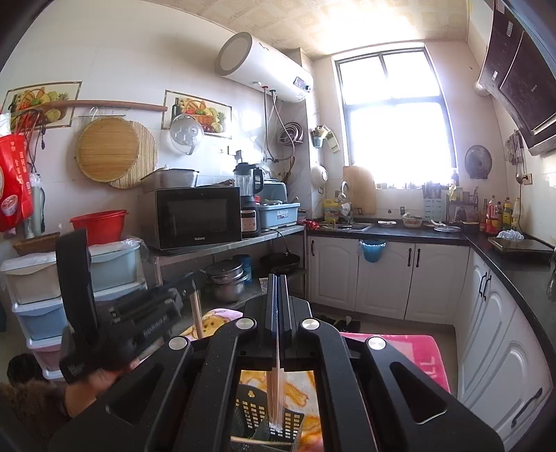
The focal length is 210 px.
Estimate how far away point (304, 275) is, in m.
1.72
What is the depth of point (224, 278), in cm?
108.3
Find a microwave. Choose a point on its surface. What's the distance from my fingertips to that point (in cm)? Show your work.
Where the fingertips would meet: pixel (277, 287), depth ≈ 12.9 cm
Microwave: pixel (195, 217), depth ≈ 88.9 cm
Ahead = object depth - fingertip depth = 88.9 - 12.9 = 76.0 cm
Right of the fingertips ≈ -35.2 cm
Down from the fingertips ≈ -8.6 cm
Distance = sqrt(ahead^2 + right^2 + down^2) = sqrt(76.0^2 + (-35.2)^2 + (-8.6)^2) = 84.2 cm
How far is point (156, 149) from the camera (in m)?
1.07
